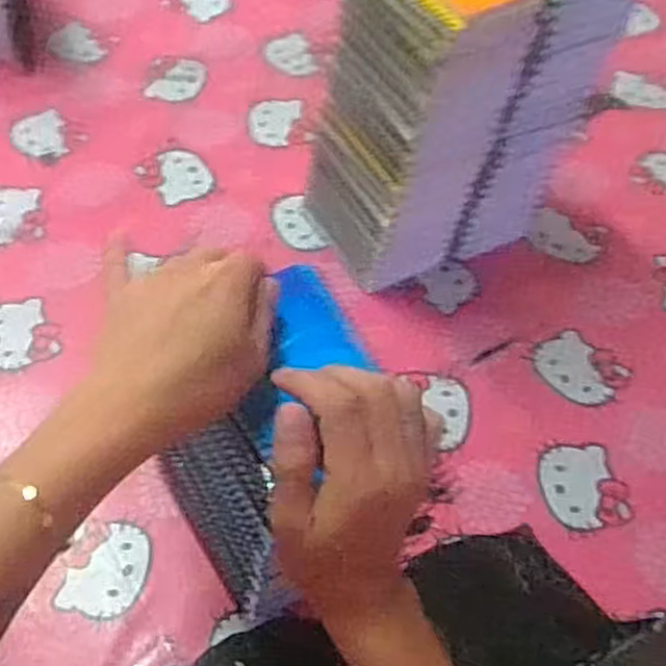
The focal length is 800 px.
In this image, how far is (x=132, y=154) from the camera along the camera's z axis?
0.906 meters

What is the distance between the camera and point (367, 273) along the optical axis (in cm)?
81.2

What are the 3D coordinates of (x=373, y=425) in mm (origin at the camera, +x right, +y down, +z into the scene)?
(18, 46, 394)

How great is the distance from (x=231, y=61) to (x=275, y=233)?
0.945ft

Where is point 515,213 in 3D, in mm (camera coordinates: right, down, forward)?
(176, -114, 863)

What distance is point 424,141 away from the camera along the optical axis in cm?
69.5

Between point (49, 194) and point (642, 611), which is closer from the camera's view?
point (642, 611)

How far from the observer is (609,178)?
101.5cm

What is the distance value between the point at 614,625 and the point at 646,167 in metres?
0.559

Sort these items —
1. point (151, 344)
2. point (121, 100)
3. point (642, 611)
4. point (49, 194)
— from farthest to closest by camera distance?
point (121, 100)
point (49, 194)
point (642, 611)
point (151, 344)

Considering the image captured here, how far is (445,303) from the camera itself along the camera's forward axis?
815 millimetres

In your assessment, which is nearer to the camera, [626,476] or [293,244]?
[626,476]

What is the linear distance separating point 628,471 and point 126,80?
2.328ft

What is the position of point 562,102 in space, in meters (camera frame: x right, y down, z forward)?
(0.190, -0.192, 0.758)

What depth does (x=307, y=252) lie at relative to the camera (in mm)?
854

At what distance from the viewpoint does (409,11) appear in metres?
0.629

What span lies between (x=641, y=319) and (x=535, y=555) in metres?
0.296

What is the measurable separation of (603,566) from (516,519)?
0.076m

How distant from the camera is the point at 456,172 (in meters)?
0.755

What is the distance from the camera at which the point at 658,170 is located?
100.2 cm

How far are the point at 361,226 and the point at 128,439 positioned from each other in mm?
475

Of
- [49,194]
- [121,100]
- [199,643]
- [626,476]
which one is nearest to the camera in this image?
[199,643]

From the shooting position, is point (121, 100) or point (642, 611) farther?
point (121, 100)
